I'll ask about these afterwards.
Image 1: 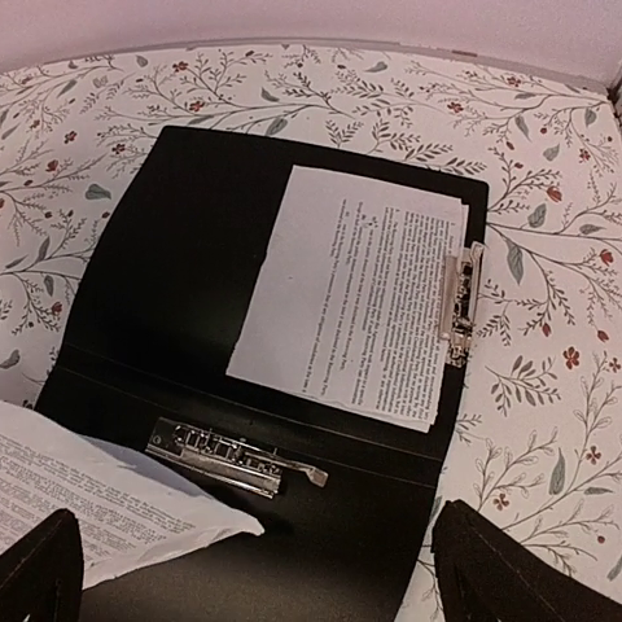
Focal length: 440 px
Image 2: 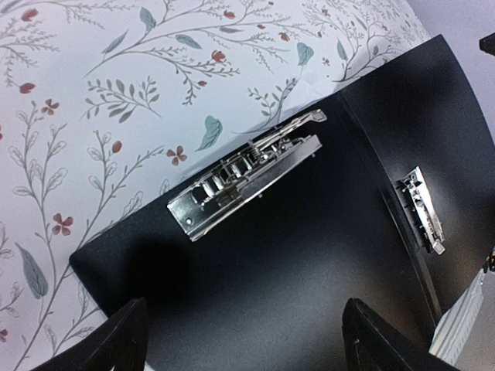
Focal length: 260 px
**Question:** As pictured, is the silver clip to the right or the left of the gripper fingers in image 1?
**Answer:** left

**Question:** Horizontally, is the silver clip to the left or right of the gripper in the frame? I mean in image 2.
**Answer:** right

